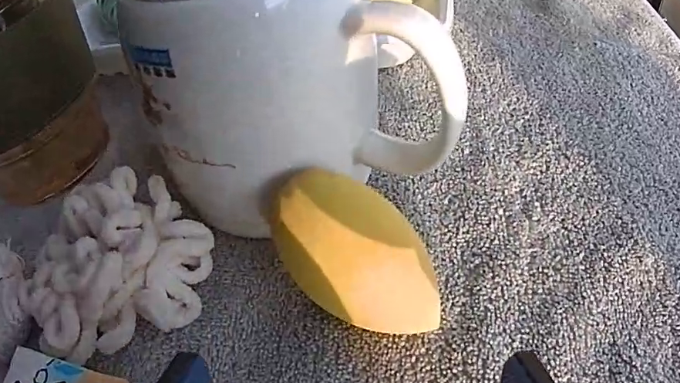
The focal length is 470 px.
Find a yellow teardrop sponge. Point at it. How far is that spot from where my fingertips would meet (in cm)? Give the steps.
Where the fingertips would meet: at (357, 365), depth ≈ 12.9 cm
Yellow teardrop sponge: at (345, 243), depth ≈ 13.7 cm
Ahead = object depth - fingertip depth = 13.7 - 12.9 = 0.8 cm
Right of the fingertips ≈ -0.3 cm
Down from the fingertips ≈ -3.4 cm
Total distance = √(ahead² + right² + down²) = √(0.8² + (-0.3)² + (-3.4)²) = 3.5 cm
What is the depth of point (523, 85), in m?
0.234
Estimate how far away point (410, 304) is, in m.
0.140
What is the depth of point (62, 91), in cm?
17.7
